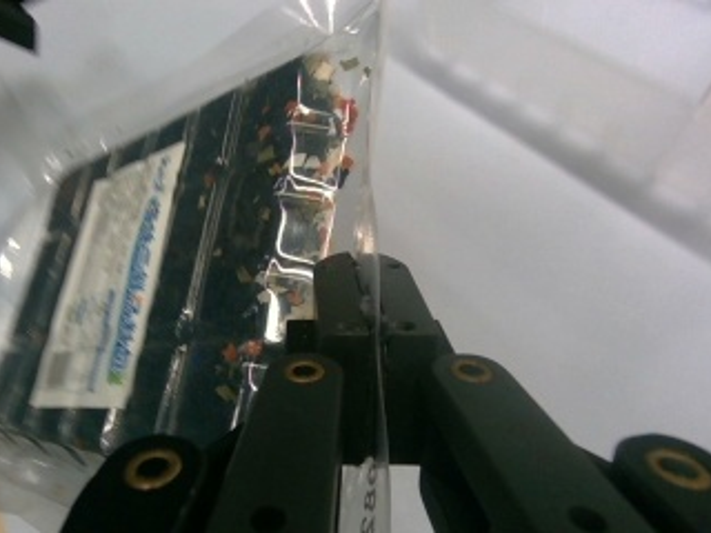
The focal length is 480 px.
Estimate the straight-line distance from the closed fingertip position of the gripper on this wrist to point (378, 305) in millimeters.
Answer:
24

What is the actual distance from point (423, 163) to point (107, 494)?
21.2 cm

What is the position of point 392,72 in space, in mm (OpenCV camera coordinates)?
(20, -108, 269)

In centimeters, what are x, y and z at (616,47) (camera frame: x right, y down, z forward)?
(13.3, -11.3, 25.9)

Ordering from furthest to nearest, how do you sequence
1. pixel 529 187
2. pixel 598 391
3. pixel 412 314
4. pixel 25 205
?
pixel 25 205 → pixel 529 187 → pixel 598 391 → pixel 412 314

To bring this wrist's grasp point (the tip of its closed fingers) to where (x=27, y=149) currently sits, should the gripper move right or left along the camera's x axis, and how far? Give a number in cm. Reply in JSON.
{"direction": "left", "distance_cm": 20.1}

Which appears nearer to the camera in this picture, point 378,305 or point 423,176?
point 378,305

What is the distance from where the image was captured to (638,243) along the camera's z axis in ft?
0.678

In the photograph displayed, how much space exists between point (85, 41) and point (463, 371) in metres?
0.364

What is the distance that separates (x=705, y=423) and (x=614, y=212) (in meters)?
0.087

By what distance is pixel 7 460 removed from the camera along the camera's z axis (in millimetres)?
202

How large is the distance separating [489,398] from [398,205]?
0.554 feet

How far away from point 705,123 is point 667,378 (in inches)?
4.91

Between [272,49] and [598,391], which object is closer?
[598,391]

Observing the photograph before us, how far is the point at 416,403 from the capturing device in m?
0.079

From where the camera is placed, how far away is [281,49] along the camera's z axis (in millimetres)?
289

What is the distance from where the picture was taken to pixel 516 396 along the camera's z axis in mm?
67

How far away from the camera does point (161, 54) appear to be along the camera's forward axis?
0.990ft

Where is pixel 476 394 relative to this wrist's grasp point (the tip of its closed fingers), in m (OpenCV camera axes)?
(0.017, 0.011, -0.046)

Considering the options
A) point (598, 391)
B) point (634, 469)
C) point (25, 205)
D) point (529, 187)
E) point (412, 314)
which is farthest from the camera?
point (25, 205)

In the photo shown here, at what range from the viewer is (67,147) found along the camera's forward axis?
276 millimetres

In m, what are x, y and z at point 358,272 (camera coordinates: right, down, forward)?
(0.000, 0.001, 0.106)

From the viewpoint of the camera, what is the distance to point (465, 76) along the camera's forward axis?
0.858 feet

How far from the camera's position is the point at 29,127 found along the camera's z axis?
0.287m

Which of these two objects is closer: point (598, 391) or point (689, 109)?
point (598, 391)

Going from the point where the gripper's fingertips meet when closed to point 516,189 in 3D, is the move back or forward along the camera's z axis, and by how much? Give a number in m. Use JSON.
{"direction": "forward", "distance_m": 0.113}

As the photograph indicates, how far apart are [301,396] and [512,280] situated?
0.158 m
